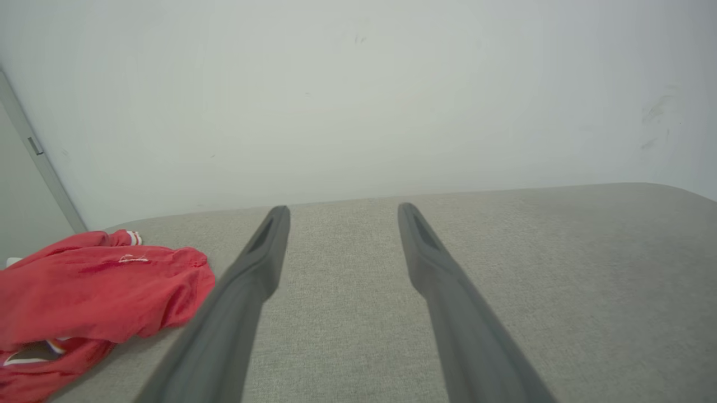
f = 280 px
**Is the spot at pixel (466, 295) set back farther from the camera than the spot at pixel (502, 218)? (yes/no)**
no

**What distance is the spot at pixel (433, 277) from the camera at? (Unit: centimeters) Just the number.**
7.3

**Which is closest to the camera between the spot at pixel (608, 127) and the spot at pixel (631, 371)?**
spot at pixel (631, 371)

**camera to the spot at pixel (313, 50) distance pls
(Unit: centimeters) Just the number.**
50.5

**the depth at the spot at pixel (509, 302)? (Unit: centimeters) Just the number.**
25.5

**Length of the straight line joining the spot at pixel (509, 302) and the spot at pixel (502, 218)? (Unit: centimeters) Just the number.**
16.2

